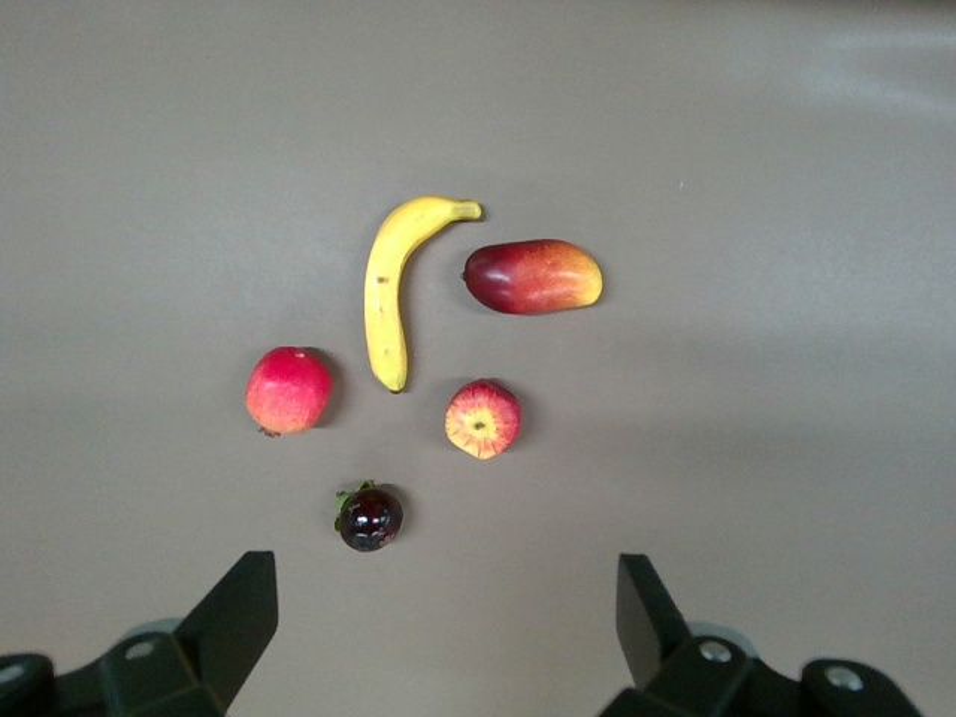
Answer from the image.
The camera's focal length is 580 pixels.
Relative to the camera, the banana sits at a depth of 52.0cm.
The apple seen at (483, 417) and the banana seen at (420, 217) are 18.8cm apart.
A grasp on the dark red fruit seen at (369, 514) requires a jaw opening of about 6.0cm.
To grasp the apple seen at (483, 417), the gripper must open about 6.7cm.
